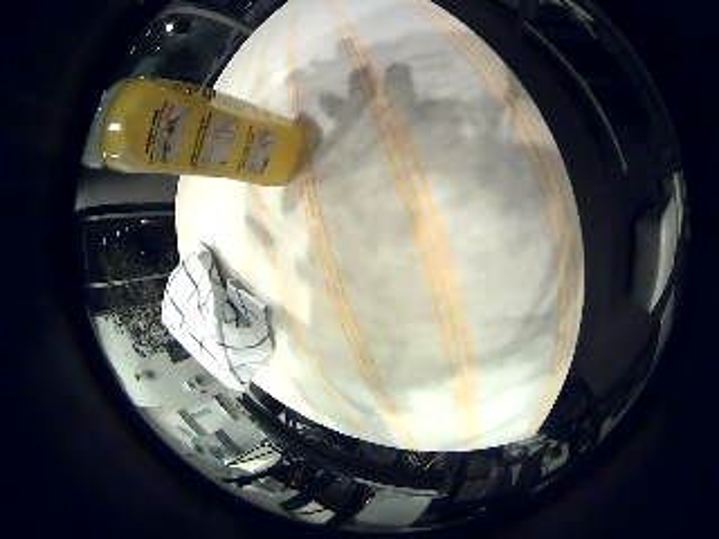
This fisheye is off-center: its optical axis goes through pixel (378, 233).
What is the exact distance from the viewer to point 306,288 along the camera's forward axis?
112mm

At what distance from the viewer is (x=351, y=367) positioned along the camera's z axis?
101mm

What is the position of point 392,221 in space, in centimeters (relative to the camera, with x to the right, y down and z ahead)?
(0.4, 0.0, 8.9)

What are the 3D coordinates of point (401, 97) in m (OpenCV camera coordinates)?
(0.010, -0.073, 0.086)

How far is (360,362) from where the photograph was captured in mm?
98

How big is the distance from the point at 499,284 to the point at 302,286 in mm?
127

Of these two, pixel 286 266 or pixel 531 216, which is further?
pixel 286 266

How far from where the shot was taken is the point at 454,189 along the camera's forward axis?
3.06 inches

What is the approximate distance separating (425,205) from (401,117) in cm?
5.2

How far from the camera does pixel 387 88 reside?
0.292 feet

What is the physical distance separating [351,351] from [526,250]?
0.126 metres

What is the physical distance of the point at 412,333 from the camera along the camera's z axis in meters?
0.085

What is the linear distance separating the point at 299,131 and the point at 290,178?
3.4 cm

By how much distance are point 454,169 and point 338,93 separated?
99 millimetres

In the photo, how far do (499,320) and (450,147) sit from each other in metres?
0.093

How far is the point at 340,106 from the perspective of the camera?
10.1 centimetres

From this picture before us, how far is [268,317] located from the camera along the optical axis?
135mm

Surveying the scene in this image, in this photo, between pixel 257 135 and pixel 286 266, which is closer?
pixel 257 135

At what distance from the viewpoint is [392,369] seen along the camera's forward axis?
8.9 centimetres

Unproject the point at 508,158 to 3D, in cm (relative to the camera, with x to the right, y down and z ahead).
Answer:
(6.1, -3.0, 6.8)

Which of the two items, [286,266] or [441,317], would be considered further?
[286,266]
